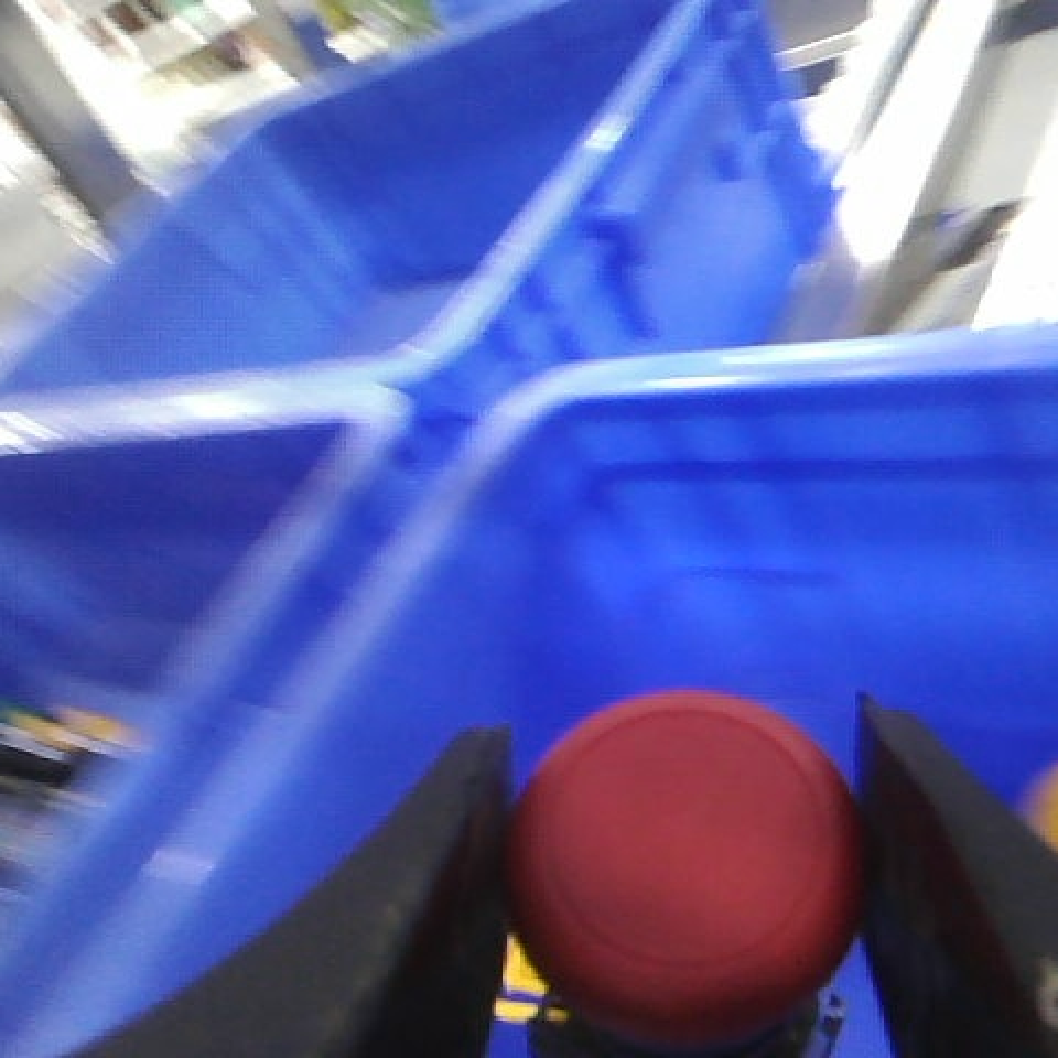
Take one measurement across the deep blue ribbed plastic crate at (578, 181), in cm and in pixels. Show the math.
True size ~ 44.0 cm
Edge pixels: (44, 334), (798, 128)
Size in pixels = sqrt((798 - 44)**2 + (334 - 128)**2) = 782 px
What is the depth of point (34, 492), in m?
0.496
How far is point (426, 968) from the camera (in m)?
0.079
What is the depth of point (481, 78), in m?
0.606
